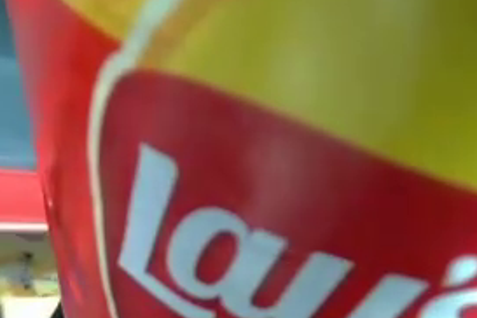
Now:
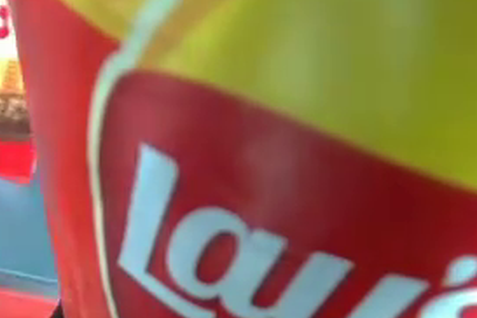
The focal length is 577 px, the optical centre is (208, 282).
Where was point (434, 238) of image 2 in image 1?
on the gripper
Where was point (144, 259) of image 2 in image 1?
on the gripper
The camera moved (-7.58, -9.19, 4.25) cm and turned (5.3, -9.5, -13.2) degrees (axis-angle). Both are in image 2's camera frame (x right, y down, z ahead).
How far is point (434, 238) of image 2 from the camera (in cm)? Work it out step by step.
Same point in image 1: it moves with the camera, so can't triangulate
Depth by eye ≈ 4.2 cm
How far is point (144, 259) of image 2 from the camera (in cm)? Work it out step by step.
Same point in image 1: it moves with the camera, so can't triangulate
Depth by eye ≈ 5.1 cm
